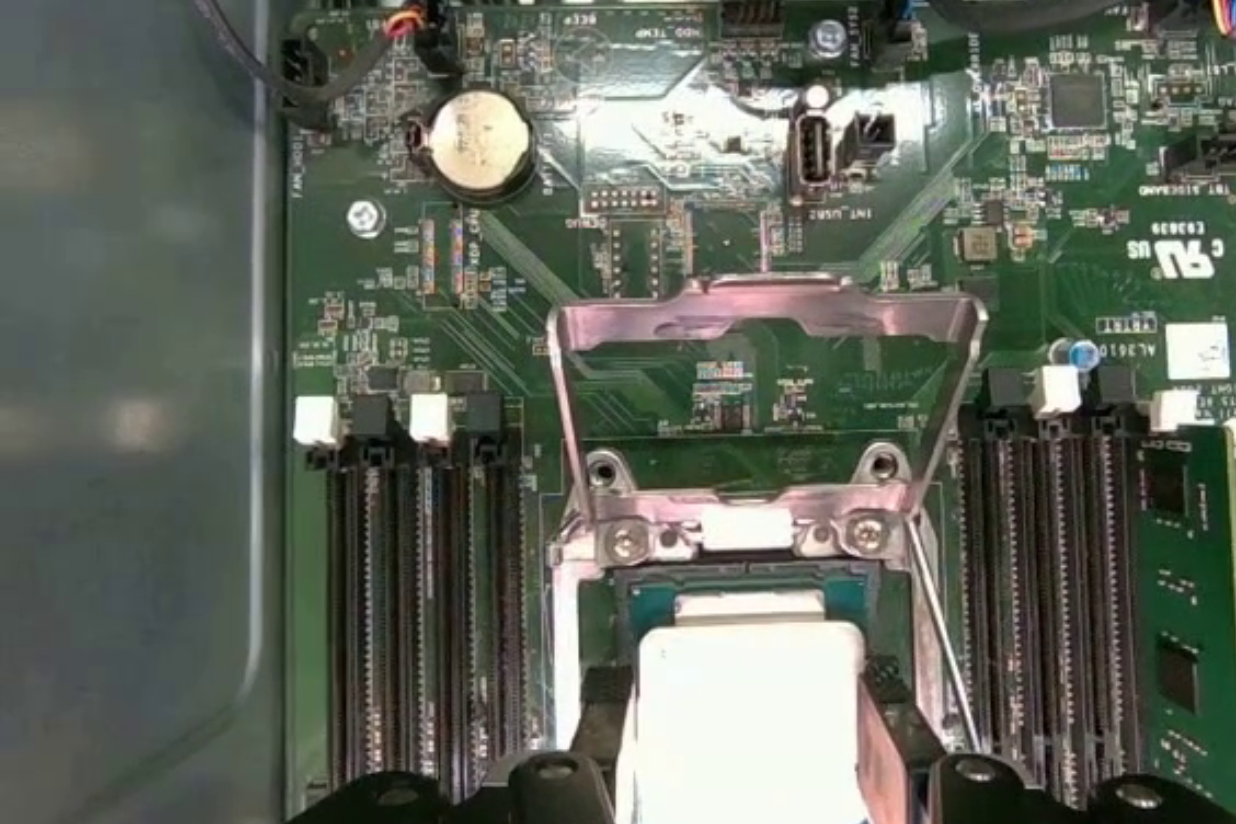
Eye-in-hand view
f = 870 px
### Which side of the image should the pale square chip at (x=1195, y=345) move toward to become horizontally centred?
left

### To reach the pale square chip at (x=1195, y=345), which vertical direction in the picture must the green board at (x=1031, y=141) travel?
down

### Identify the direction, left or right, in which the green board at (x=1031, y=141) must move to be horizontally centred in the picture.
left

